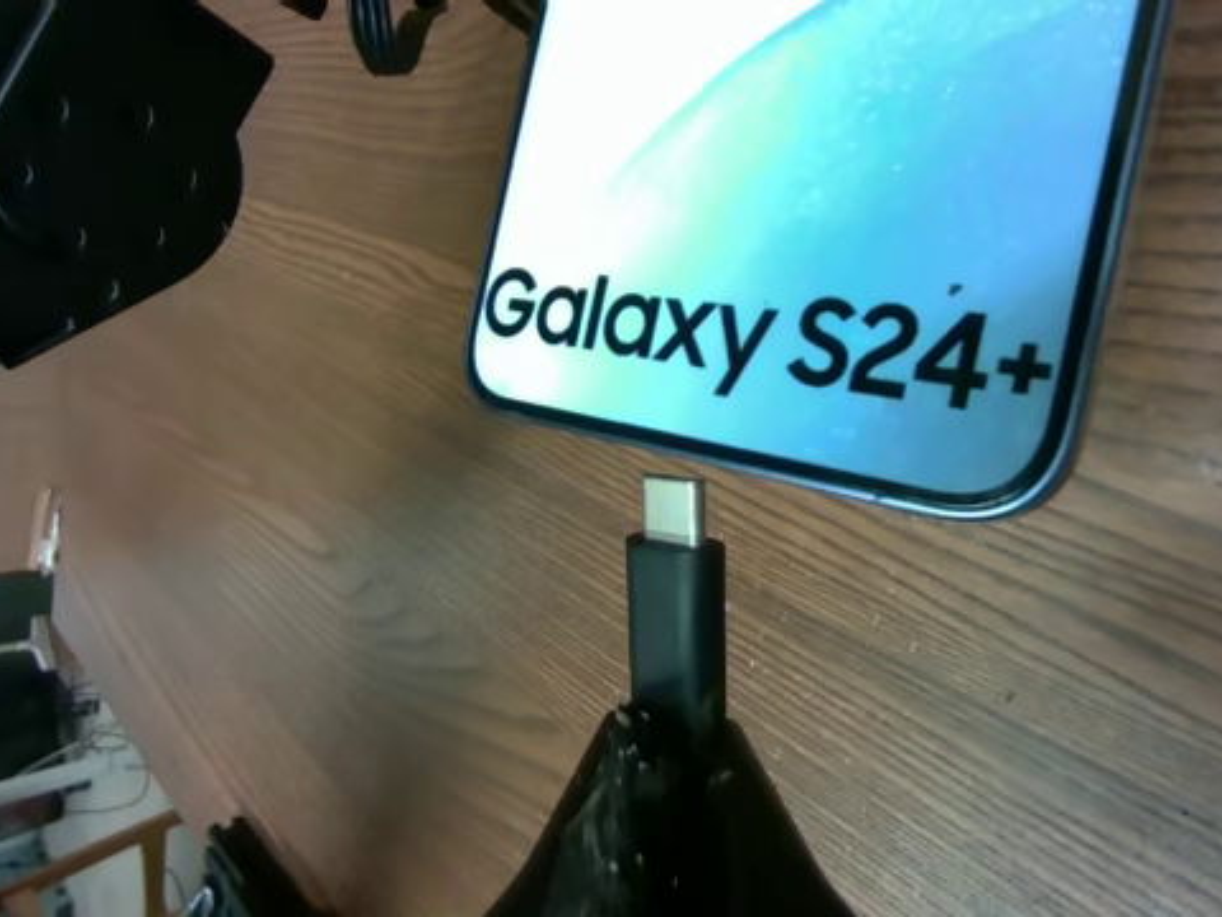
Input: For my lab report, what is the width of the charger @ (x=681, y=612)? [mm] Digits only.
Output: 10
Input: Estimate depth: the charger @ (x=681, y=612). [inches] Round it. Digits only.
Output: 3
